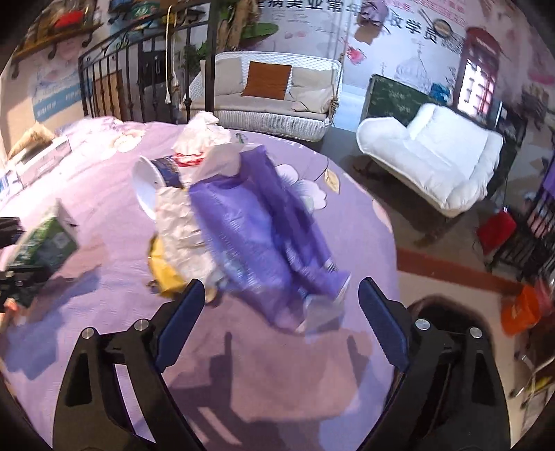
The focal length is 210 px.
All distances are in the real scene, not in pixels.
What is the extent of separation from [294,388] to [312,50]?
264.3 cm

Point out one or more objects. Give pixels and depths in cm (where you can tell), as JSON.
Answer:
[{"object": "carton", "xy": [44, 243]}, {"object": "purple plastic bag", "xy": [263, 229], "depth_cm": 17.6}]

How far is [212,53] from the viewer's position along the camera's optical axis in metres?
0.618

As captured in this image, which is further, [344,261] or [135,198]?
[135,198]

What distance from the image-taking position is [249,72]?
147.5 centimetres

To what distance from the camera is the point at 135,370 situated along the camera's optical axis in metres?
0.043

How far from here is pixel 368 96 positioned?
1718mm

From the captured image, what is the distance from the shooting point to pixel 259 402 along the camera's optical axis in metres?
0.117

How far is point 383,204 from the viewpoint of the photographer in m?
1.153

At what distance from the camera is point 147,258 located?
0.208 metres

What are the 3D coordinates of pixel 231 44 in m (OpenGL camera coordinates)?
(-0.504, 1.811, -1.530)

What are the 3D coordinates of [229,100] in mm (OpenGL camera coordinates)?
(-404, 964, -1414)

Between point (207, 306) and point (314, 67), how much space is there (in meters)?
1.801

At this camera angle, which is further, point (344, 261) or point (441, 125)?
point (441, 125)

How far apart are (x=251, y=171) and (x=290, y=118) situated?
3.892 feet

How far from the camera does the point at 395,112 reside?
62.49 inches

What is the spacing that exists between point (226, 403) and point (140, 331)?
106 mm
